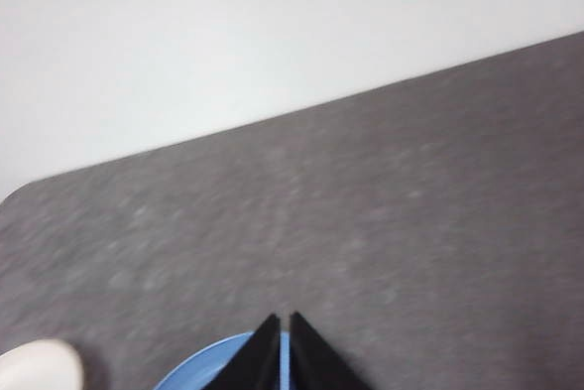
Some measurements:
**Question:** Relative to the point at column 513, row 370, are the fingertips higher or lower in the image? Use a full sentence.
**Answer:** In the image, the fingertips appear higher than the point at column 513, row 370.

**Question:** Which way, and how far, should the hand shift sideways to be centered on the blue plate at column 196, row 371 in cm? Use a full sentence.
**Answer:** Laterally, the blue plate lies away from the gripper tips by 7.4 cm to the left.

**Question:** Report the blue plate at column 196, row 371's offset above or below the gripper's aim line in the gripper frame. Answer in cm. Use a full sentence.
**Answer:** The gripper's vertical error to the blue plate at column 196, row 371, expressed in its own frame, is 18.9 cm down.

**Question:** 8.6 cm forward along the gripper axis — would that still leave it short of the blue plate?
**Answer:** yes

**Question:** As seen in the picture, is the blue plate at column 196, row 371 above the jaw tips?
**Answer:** No.

